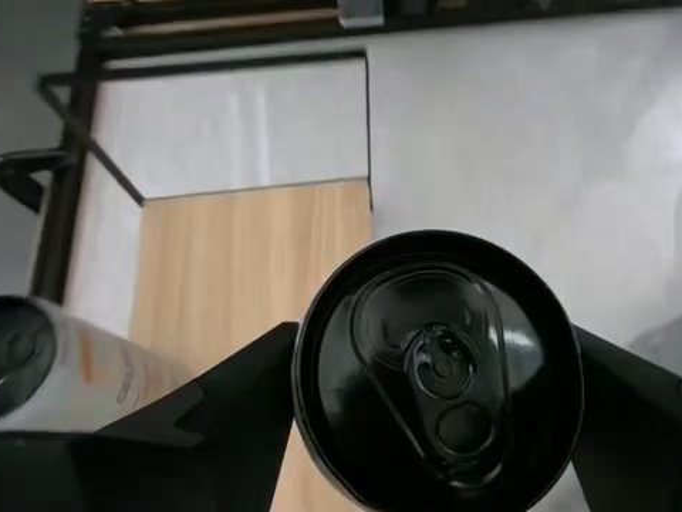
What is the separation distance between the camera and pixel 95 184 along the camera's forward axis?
46.6cm

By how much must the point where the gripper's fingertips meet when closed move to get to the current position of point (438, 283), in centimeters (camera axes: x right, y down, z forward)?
(0.1, -1.5, -2.1)

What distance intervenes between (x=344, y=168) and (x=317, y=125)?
61 millimetres

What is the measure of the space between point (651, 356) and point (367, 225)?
255mm

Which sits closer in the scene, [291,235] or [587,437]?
[587,437]

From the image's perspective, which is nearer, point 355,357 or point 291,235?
point 355,357

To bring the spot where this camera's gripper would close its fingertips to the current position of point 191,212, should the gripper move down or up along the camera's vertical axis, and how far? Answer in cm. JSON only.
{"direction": "up", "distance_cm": 5.7}

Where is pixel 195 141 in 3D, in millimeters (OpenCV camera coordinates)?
(-149, -118, 483)

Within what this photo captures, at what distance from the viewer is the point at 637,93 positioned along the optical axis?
1.529ft

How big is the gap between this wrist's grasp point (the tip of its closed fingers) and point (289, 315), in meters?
0.252

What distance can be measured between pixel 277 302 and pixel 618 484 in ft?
0.989

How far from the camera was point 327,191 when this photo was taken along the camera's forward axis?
0.390 metres

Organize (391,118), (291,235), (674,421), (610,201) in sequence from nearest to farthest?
(674,421), (291,235), (610,201), (391,118)

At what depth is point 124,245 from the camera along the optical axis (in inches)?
17.15

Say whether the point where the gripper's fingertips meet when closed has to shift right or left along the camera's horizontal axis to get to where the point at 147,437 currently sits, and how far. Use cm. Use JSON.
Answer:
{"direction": "left", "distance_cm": 4.1}

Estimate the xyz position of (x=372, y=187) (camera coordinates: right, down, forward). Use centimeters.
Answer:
(3.1, -6.7, 44.4)

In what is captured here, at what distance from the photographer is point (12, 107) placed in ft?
5.490

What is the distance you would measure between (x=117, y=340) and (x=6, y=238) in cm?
150.0

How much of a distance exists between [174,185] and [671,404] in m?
0.462

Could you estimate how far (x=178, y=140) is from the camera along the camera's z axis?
1.594 feet

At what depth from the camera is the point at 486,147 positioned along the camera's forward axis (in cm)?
45.3

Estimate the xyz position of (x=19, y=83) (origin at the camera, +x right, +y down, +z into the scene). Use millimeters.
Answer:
(-1150, -619, 1715)

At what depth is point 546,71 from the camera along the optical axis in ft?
1.595

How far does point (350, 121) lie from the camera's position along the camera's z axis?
479 mm

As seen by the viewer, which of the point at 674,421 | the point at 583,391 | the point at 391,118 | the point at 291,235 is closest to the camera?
the point at 674,421

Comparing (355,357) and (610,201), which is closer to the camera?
(355,357)

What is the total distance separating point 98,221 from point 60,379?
290mm
